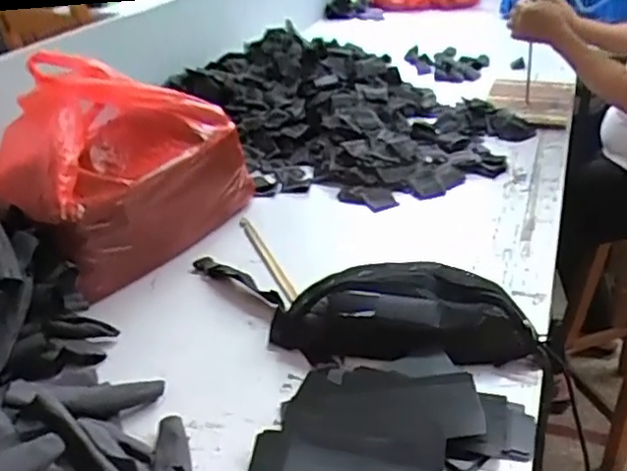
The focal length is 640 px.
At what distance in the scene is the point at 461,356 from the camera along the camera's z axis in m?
0.699

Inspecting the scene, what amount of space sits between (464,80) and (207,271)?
0.876 meters

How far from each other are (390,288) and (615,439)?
1.024 metres

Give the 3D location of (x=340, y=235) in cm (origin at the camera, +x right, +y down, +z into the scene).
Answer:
(4.5, -0.1, 108.8)

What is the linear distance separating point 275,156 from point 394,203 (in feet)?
0.905

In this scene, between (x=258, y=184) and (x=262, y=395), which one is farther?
(x=258, y=184)

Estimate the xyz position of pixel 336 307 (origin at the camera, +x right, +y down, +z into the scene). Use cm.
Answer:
(2.6, 8.4, 73.9)

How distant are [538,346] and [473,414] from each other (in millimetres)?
149

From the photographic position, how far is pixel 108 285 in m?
0.871

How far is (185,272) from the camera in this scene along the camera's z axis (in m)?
0.906

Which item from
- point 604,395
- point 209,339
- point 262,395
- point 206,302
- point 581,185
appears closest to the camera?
point 262,395

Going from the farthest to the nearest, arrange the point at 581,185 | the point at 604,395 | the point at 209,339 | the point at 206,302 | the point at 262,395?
the point at 604,395
the point at 581,185
the point at 206,302
the point at 209,339
the point at 262,395

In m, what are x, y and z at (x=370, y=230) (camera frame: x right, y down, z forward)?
(0.096, -0.009, 1.065)

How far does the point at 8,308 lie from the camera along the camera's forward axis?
721mm

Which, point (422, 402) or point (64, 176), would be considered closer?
point (422, 402)

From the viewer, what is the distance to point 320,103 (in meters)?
1.241

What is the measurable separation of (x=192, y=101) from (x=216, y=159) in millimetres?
88

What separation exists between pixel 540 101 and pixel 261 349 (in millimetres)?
940

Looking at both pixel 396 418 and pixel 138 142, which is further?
pixel 138 142

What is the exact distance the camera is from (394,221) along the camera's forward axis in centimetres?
104.2

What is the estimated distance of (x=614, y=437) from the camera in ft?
4.736

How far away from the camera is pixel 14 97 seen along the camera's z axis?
92.3 cm

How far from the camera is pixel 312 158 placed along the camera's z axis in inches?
46.28
